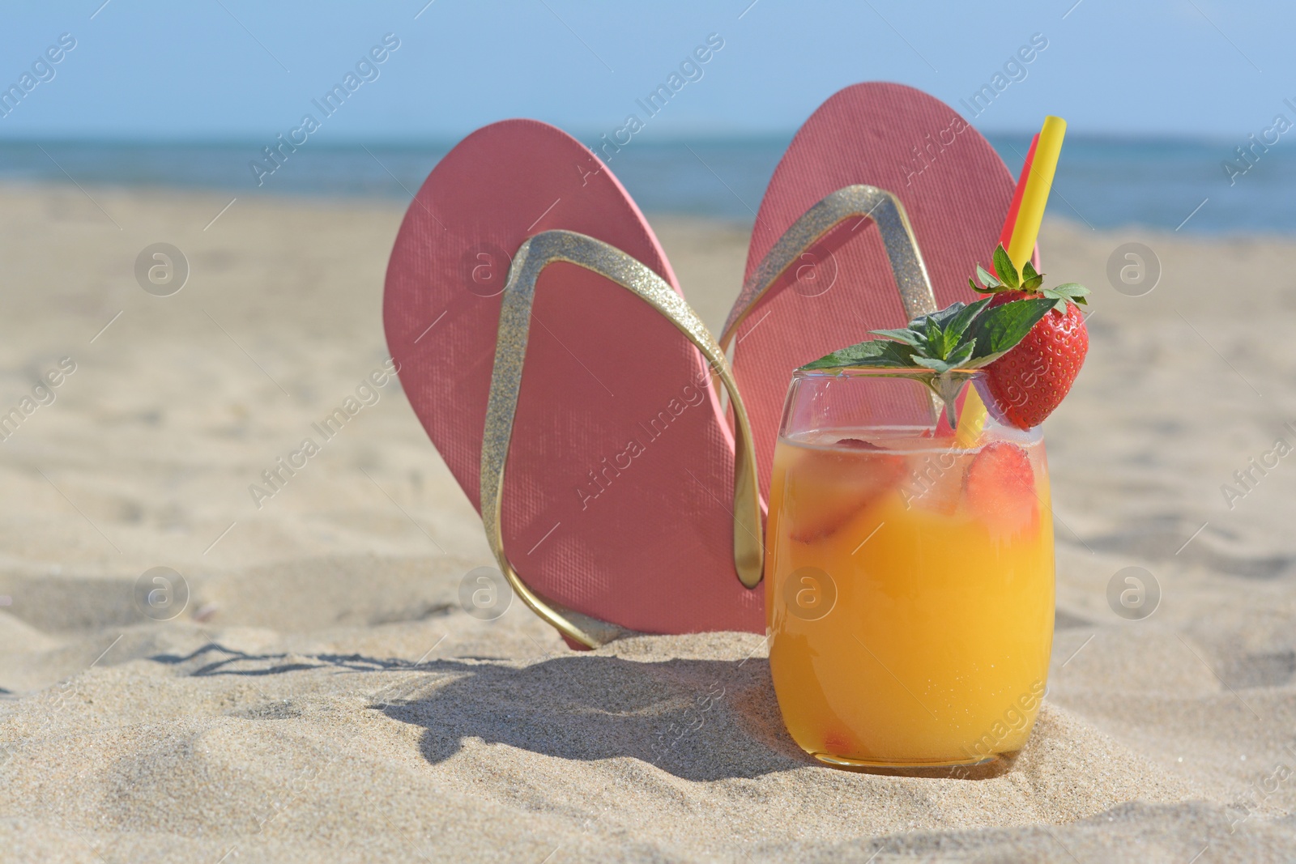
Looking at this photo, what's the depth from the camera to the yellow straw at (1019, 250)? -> About 15.1 inches
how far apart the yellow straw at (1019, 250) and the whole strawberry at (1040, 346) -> About 1.4 inches
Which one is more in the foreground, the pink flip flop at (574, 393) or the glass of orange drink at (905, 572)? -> The glass of orange drink
